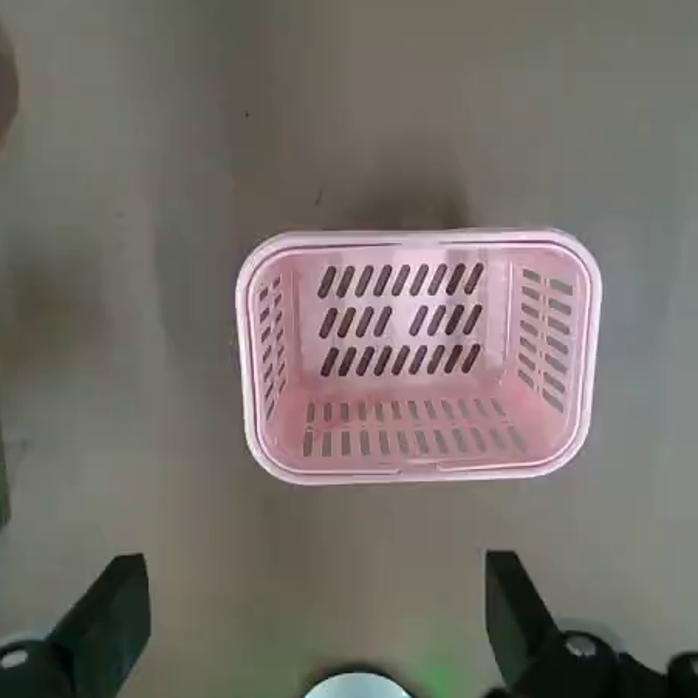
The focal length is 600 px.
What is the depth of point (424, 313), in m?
0.606
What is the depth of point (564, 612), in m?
0.701
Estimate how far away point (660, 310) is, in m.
0.608
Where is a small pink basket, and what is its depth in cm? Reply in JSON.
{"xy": [406, 356], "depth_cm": 61.7}
